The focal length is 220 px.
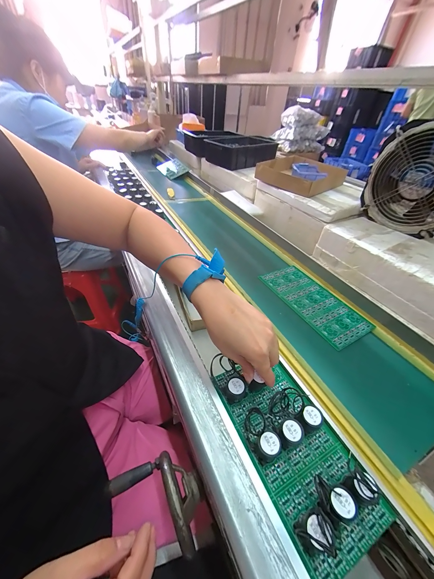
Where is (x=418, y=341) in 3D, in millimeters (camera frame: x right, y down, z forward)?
(310, 79, 337)

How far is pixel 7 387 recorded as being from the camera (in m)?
0.203

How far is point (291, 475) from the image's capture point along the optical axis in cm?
23.4

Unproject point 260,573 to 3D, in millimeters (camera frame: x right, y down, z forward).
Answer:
(35, 231, 178)

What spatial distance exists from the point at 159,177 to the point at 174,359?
0.925m

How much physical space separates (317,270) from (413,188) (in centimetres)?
28.6

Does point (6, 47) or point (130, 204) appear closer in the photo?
point (130, 204)

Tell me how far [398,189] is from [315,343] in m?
0.443

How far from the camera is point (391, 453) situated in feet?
0.815

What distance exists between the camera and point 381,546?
23.6 cm

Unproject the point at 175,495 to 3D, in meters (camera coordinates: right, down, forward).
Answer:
(-0.044, 0.220, 0.234)

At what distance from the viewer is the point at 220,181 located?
100.1 cm

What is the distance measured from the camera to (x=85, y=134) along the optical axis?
29.31 inches

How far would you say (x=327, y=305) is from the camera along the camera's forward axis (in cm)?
41.2

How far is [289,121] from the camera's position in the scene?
5.979ft

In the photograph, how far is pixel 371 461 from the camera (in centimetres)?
23.8

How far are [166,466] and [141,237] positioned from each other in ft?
0.976

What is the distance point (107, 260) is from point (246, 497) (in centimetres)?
93.2

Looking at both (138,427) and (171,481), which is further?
(138,427)

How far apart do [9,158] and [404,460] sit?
1.654ft

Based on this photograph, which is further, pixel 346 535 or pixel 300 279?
pixel 300 279

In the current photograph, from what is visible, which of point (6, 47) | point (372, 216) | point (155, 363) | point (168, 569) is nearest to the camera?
point (168, 569)

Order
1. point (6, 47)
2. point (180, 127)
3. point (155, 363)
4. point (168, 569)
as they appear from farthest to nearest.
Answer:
point (180, 127)
point (6, 47)
point (155, 363)
point (168, 569)
